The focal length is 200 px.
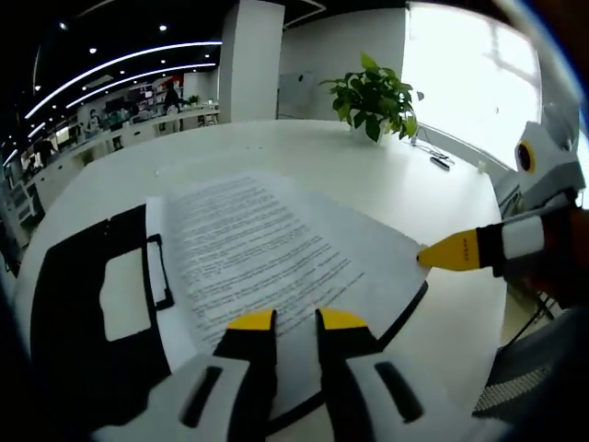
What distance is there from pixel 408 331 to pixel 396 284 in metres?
0.044

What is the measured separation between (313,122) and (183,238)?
3.470 feet

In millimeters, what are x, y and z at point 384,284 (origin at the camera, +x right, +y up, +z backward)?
(72, -52, -142)

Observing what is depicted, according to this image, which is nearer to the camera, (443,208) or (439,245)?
(439,245)

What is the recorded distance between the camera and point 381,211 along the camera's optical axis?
27.0 centimetres

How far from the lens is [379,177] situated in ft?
1.268

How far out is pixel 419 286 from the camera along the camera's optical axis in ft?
0.447

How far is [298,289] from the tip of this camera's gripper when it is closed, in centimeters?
2.6

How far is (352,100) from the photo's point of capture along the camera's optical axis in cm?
61.0

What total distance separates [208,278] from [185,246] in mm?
50

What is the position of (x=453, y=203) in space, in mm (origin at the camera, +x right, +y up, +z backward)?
(363, 41, -339)

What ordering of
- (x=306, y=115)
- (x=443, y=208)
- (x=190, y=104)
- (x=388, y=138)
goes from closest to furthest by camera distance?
(x=443, y=208)
(x=388, y=138)
(x=306, y=115)
(x=190, y=104)

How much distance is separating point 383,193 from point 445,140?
2054mm

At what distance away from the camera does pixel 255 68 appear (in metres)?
2.057

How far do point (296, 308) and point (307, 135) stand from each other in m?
0.661

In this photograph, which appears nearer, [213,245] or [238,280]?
[238,280]

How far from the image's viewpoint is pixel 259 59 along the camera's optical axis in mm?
1993

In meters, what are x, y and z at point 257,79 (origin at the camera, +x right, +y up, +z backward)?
(-0.559, 2.005, -2.183)

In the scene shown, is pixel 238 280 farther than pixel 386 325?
Yes

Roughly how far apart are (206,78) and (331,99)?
509.4 centimetres

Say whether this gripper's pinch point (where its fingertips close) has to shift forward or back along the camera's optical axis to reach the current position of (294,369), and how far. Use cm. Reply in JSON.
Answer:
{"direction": "back", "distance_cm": 2.4}

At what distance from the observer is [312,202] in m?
0.243

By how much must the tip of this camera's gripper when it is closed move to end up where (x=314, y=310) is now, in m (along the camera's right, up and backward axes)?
(0.009, -0.005, -0.010)

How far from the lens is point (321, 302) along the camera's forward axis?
13.1 centimetres

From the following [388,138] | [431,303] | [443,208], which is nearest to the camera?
[431,303]

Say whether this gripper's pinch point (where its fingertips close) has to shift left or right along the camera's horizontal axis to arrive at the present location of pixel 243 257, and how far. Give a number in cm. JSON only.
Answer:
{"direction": "left", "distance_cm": 5.0}

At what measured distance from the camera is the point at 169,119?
5.675 ft
